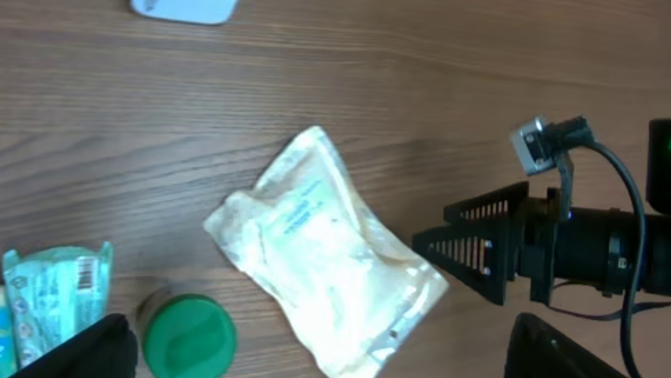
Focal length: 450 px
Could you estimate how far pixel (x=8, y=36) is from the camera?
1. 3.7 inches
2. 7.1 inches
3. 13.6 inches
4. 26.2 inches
3. 13.6 inches
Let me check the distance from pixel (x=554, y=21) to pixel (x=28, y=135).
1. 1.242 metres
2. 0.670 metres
2. 0.670 metres
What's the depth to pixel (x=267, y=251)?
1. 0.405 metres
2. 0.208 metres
1. 0.405 metres
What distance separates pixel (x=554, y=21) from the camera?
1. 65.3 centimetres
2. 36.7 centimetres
1. 65.3 centimetres
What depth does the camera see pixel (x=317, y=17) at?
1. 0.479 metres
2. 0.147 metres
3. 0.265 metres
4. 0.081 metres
1. 0.479 metres
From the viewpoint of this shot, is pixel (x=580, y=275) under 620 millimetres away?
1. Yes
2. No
1. Yes
